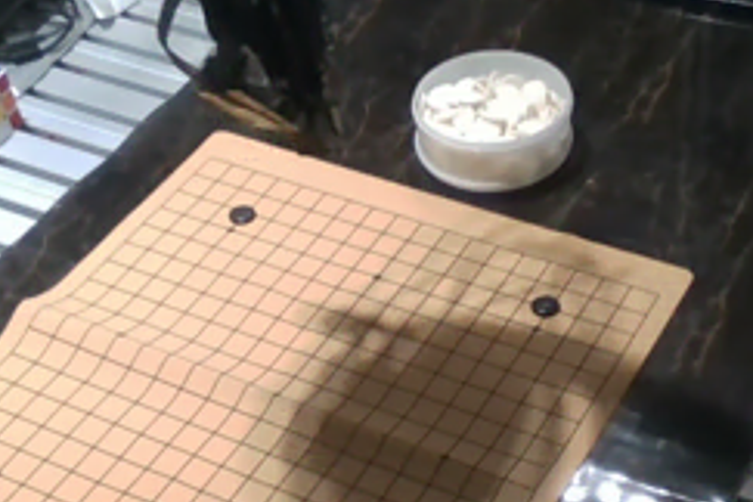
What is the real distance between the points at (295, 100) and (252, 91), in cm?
4.7
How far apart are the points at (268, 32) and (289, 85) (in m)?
0.036
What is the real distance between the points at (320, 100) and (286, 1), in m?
0.067
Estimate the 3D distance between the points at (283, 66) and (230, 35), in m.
0.044
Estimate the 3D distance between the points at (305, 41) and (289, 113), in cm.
4.2
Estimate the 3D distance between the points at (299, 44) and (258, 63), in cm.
2.6
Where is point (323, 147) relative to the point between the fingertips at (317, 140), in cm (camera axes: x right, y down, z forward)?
0.5, 0.6, -1.4
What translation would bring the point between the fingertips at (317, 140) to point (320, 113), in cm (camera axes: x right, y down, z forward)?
0.3, -1.4, -1.1
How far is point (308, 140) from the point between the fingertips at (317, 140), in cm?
2.3
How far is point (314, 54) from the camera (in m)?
0.815
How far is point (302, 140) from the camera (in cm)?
82.3
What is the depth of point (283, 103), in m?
0.786
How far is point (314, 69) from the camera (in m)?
0.816
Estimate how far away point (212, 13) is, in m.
0.740
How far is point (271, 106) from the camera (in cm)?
77.4
